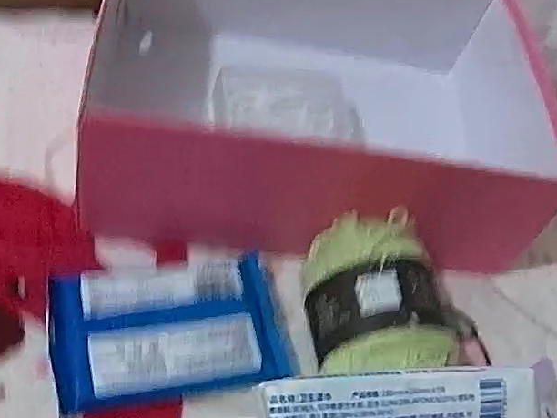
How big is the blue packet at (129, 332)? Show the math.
True span ≈ 12.9 cm
Endpoints: (49, 347), (275, 307)
Span in pixels = √((275 − 49)² + (347 − 307)²) = 230 px
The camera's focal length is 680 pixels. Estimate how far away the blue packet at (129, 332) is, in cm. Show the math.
Distance from the camera = focal length × true span ÷ span in pixels = 680 × 12.9 ÷ 230 = 38.1 cm
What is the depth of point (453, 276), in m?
0.458
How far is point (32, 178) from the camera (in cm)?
39.6
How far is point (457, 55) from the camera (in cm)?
54.7
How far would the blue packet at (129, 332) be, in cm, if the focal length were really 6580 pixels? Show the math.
Distance from the camera = focal length × true span ÷ span in pixels = 6580 × 12.9 ÷ 230 = 369.1 cm
